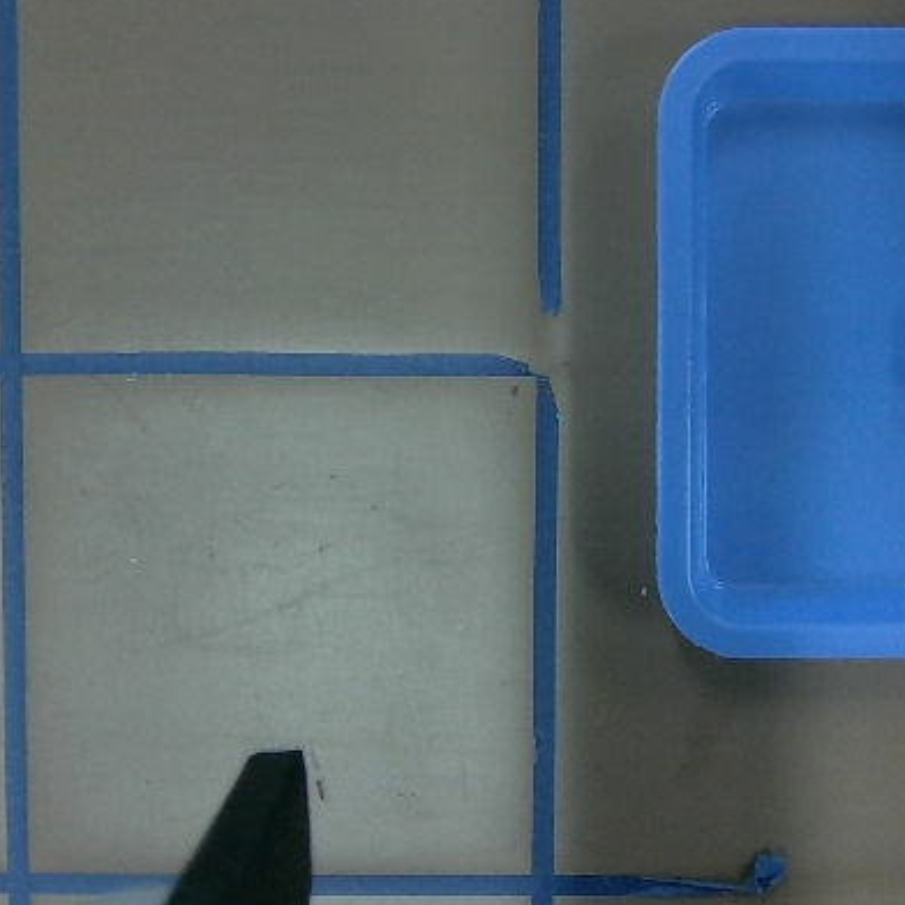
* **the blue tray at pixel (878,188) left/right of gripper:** right
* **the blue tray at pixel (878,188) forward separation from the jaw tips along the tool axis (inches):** 13.1
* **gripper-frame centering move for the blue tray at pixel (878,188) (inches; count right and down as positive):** [5.0, -4.1]
